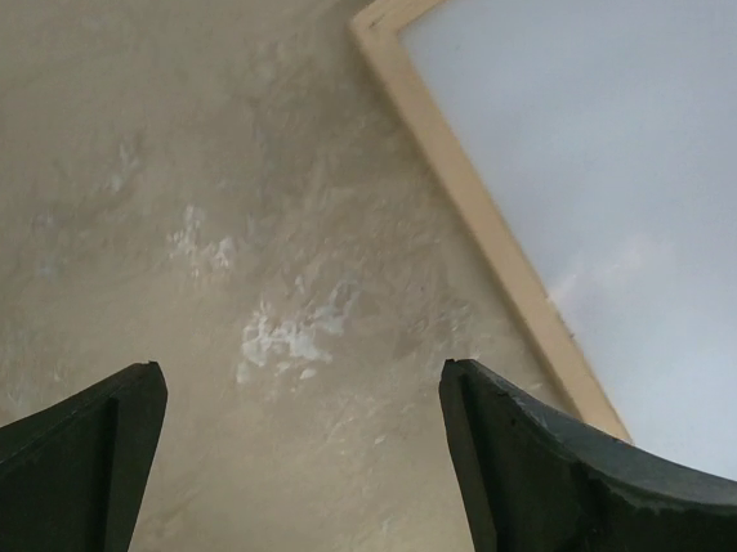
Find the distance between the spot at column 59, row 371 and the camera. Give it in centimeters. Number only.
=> 27
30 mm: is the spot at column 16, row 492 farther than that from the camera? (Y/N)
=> Y
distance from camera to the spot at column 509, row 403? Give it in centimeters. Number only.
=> 11
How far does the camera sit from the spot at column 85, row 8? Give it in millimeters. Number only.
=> 232
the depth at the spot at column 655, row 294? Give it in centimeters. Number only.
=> 29
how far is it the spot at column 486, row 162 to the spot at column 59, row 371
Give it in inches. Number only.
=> 9
